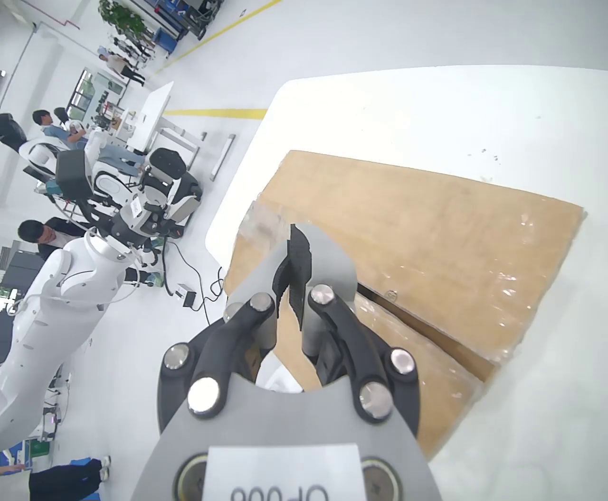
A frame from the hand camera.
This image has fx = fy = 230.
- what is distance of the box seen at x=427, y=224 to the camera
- Looking through the camera, the box seen at x=427, y=224 is about 18.4 centimetres away.
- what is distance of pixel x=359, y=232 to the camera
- Looking through the camera, pixel x=359, y=232 is about 22.3 centimetres away.
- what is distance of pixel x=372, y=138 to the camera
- Looking through the camera, pixel x=372, y=138 is about 44.0 centimetres away.
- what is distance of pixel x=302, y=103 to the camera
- Looking through the camera, pixel x=302, y=103 is about 60.9 centimetres away.
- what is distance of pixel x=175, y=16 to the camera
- Looking through the camera, pixel x=175, y=16 is about 360.4 centimetres away.
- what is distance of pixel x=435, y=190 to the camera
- Looking through the camera, pixel x=435, y=190 is about 18.7 centimetres away.
